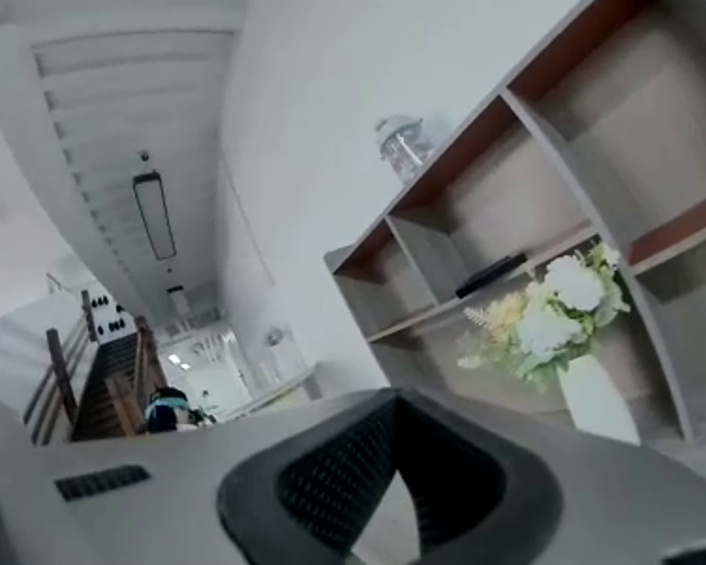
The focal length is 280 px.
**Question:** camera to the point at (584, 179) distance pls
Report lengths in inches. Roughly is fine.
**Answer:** 11 inches

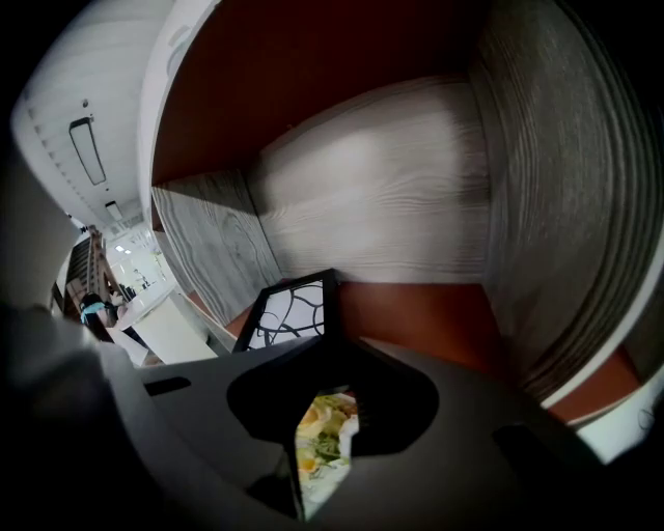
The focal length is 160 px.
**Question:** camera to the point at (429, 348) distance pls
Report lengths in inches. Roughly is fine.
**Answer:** 4 inches

